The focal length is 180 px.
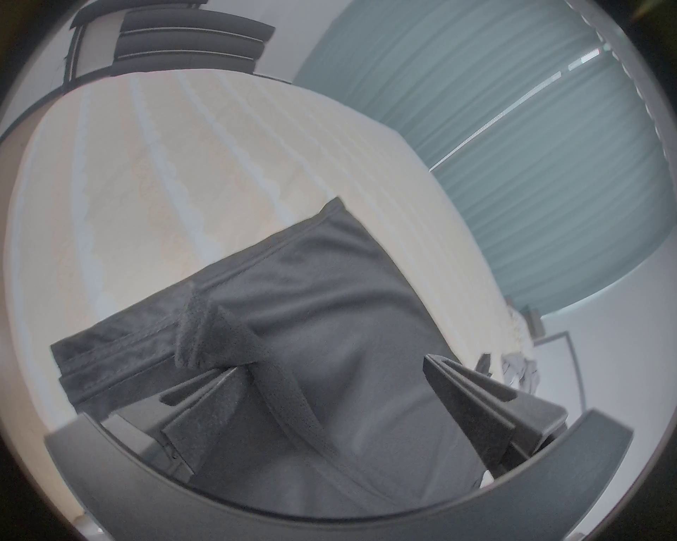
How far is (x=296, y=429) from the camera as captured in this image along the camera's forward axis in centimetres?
9.5

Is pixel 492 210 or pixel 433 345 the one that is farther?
pixel 492 210

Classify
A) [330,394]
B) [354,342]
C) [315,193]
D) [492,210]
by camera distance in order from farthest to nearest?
[492,210] > [315,193] > [354,342] > [330,394]

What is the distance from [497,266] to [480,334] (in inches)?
52.67

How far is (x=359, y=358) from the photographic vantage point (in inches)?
5.79

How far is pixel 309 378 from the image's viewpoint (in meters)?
0.12

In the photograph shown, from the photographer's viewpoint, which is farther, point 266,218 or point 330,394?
point 266,218

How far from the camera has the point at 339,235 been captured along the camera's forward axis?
190 mm

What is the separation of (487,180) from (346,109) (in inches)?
46.91

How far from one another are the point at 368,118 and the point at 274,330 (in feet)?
2.88

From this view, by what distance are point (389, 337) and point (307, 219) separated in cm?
14.6

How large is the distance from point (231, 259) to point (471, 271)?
689mm

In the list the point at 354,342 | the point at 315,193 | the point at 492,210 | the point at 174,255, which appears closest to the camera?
the point at 174,255

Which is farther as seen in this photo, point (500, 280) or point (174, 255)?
point (500, 280)

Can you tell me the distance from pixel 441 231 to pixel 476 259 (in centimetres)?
42.9

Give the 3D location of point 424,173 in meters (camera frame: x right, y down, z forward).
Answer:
(0.420, -0.477, 0.776)

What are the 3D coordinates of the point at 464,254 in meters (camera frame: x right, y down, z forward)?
(0.450, -0.059, 0.570)

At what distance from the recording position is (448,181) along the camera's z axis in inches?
47.40

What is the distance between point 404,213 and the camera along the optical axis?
1.143 ft

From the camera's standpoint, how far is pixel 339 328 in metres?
0.15

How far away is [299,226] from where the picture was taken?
0.17 metres

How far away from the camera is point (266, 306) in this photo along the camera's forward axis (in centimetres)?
11.9

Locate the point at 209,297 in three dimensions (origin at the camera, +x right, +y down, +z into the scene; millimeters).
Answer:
(-79, 17, 99)
